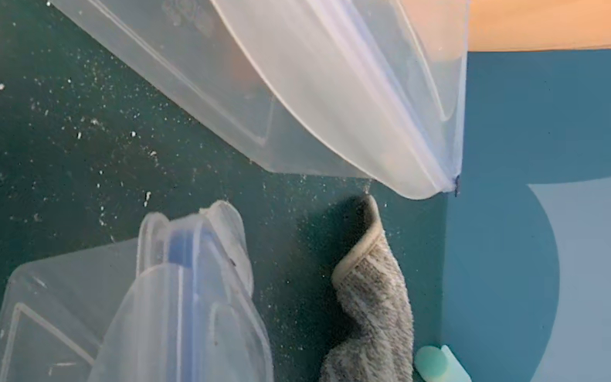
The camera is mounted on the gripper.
3D distance between the spot at (451, 78) and the spot at (23, 53): 164 mm
depth of the spot at (580, 15): 439 mm
the spot at (504, 189)/the spot at (204, 206) closer to camera: the spot at (204, 206)
the spot at (49, 202) ↔ the spot at (413, 155) distance: 122 mm
estimated depth of the spot at (451, 78): 229 mm
distance camera to the spot at (23, 53): 130 mm
the spot at (49, 202) distance to camera: 143 mm
